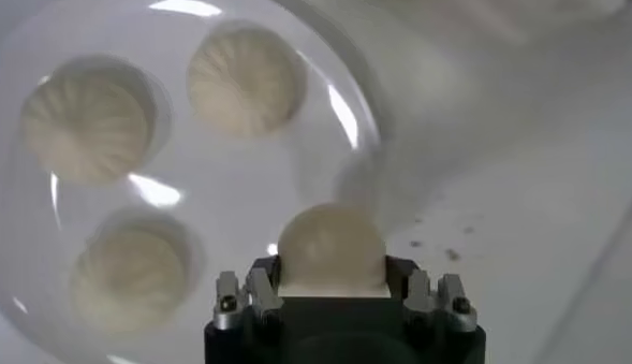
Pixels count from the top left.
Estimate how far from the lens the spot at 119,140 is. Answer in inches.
Approx. 11.8 inches

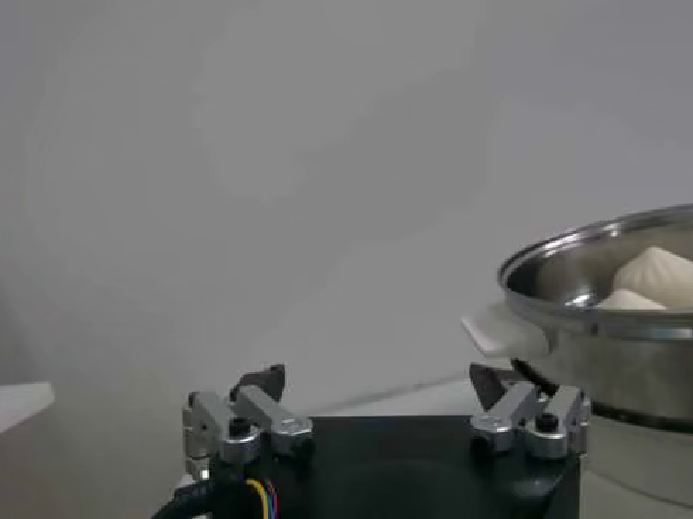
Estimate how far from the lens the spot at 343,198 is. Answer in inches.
Approx. 26.4 inches

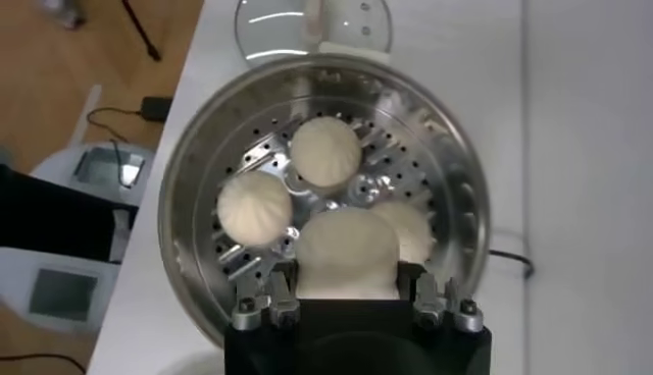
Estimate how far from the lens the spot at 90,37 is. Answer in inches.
Approx. 57.6 inches

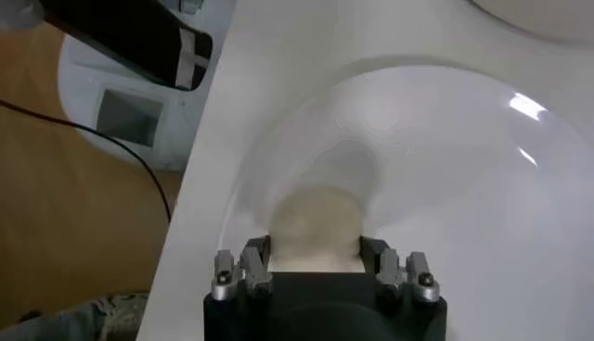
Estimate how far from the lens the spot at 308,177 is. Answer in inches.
Approx. 9.9 inches

